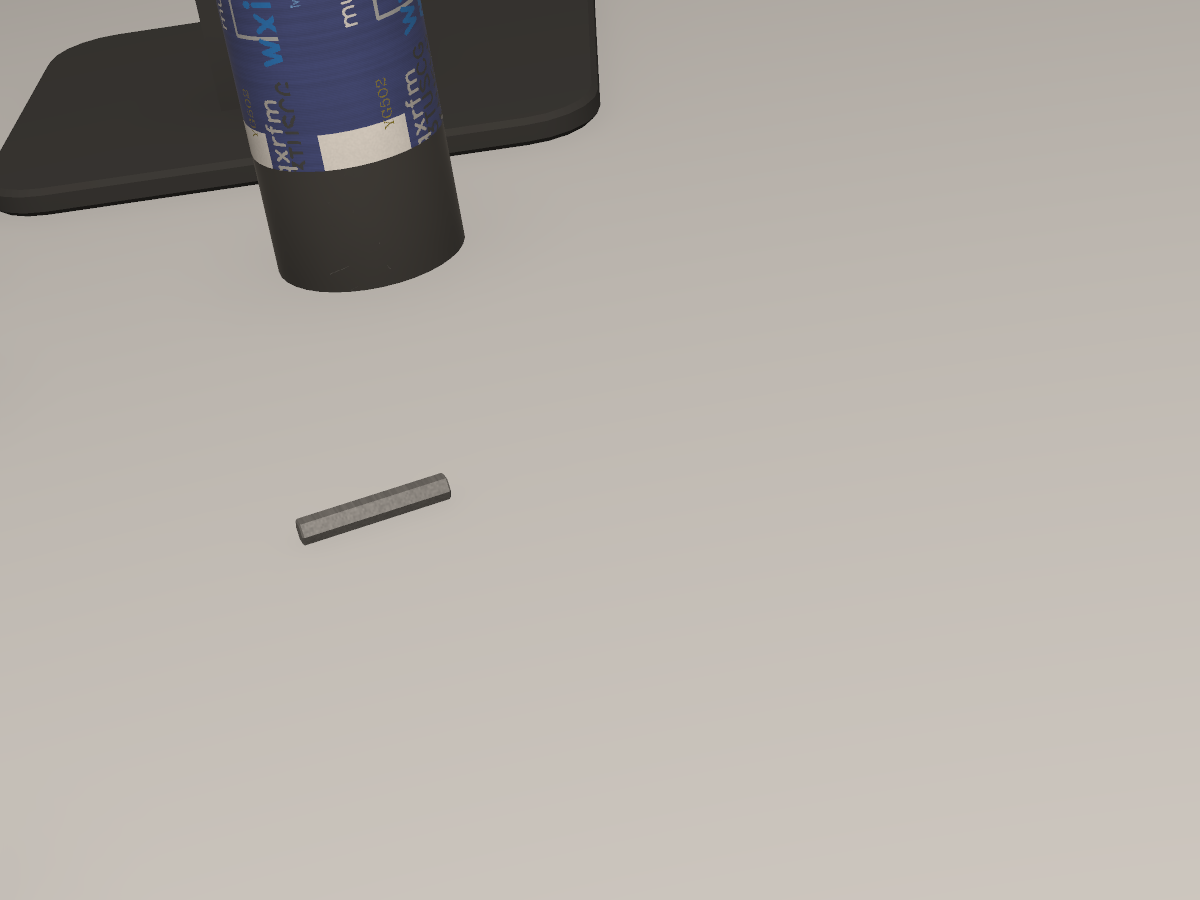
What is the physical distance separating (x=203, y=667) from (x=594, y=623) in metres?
0.092

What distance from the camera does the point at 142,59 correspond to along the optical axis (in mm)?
934

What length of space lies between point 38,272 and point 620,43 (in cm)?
24.3

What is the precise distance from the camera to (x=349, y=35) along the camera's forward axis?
0.693 metres

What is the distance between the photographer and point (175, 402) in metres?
0.680

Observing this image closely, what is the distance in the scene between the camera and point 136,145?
847 millimetres

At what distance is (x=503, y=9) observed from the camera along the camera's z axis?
922mm

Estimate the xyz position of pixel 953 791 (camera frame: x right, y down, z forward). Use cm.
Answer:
(7.0, 6.8, 47.1)

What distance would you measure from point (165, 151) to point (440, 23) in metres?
0.136

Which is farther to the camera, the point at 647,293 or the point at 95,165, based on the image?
the point at 95,165

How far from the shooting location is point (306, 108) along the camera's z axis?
702 millimetres

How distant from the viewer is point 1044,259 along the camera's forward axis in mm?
678

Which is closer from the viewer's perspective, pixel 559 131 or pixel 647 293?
pixel 647 293

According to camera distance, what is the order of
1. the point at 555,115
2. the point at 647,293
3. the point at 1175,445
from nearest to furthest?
the point at 1175,445 < the point at 647,293 < the point at 555,115

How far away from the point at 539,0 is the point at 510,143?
0.130 meters

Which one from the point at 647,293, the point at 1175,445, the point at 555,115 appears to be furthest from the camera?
the point at 555,115

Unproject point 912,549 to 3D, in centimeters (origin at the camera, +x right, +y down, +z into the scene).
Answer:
(7.2, 2.3, 55.2)

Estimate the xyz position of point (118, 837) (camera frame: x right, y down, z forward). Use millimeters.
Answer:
(-101, 81, 499)

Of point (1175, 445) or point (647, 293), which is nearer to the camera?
point (1175, 445)

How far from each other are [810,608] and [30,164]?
1.378ft

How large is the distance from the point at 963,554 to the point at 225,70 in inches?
16.25

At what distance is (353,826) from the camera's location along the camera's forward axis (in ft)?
1.608

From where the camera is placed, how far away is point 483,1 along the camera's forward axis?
3.068 feet
